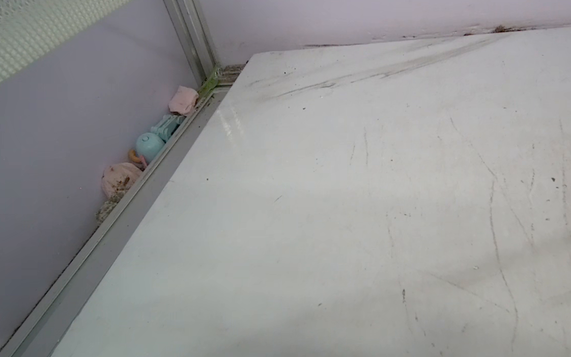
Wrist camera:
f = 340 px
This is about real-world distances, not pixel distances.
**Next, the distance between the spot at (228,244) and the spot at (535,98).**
About 277 millimetres apart.

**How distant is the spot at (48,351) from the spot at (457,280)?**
approx 263 millimetres

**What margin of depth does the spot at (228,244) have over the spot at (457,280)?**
By about 67 millimetres.

